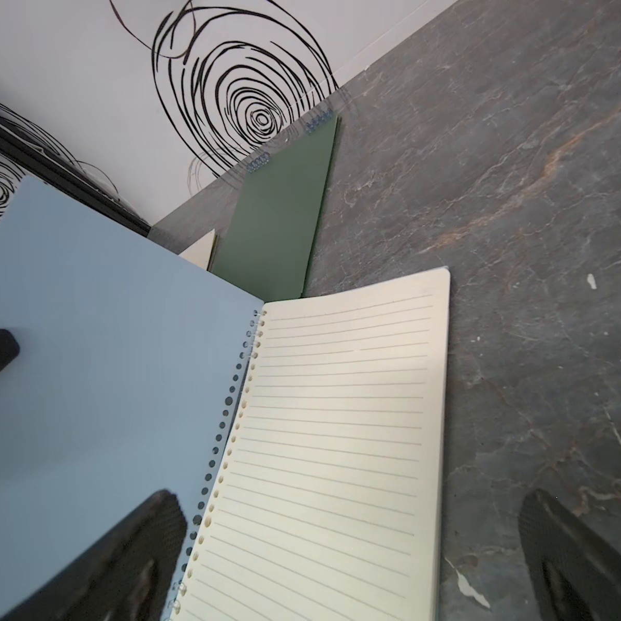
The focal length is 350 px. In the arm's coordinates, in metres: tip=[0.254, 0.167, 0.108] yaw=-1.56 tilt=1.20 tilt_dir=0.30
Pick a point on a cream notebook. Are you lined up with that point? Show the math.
Cream notebook: pixel (318, 540)
Going straight down, the gripper lands at: (476, 542)
Offset right in the picture ≈ -0.094 m
Offset up in the picture ≈ 0.004 m
Picture right, in the arm's axes = (cos(yaw), sin(yaw)) = (cos(-1.56), sin(-1.56)) = (0.011, -1.000)
Picture up, in the arm's axes = (-sin(yaw), cos(yaw)) = (1.000, 0.011)
Move = offset right × picture right + offset up × picture up = -0.094 × (0.011, -1.000) + 0.004 × (1.000, 0.011) = (0.003, 0.094) m
Target = tip + move = (0.254, 0.167) + (0.003, 0.094) = (0.257, 0.261) m
Length of the move = √(0.003² + 0.094²) = 0.094 m
Lined up (within 0.02 m)? 0.094 ≥ 0.02, so no
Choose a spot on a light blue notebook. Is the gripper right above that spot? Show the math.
Light blue notebook: pixel (97, 423)
Going straight down, the gripper lands at: (476, 542)
Offset right in the picture ≈ -0.199 m
Offset up in the picture ≈ 0.060 m
Picture right, in the arm's axes = (cos(yaw), sin(yaw)) = (cos(-1.56), sin(-1.56)) = (0.011, -1.000)
Picture up, in the arm's axes = (-sin(yaw), cos(yaw)) = (1.000, 0.011)
Move = offset right × picture right + offset up × picture up = -0.199 × (0.011, -1.000) + 0.060 × (1.000, 0.011) = (0.058, 0.200) m
Target = tip + move = (0.254, 0.167) + (0.058, 0.200) = (0.312, 0.367) m
Length of the move = √(0.058² + 0.200²) = 0.208 m
Lined up (within 0.02 m)? 0.208 ≥ 0.02, so no
